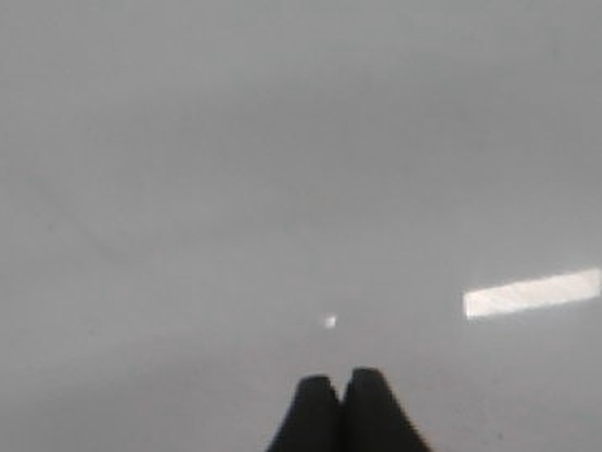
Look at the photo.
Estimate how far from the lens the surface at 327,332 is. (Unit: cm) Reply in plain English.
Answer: Looking through the camera, the surface at 327,332 is about 19.7 centimetres away.
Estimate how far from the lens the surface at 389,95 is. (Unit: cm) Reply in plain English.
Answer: Looking through the camera, the surface at 389,95 is about 19.4 centimetres away.
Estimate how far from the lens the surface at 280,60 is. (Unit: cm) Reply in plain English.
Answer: Looking through the camera, the surface at 280,60 is about 19.9 centimetres away.
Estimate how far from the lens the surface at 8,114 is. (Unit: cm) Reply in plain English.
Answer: Looking through the camera, the surface at 8,114 is about 20.9 centimetres away.
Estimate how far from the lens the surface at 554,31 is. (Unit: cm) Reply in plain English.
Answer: Looking through the camera, the surface at 554,31 is about 18.8 centimetres away.
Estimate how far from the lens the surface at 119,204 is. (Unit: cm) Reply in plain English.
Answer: Looking through the camera, the surface at 119,204 is about 20.5 centimetres away.
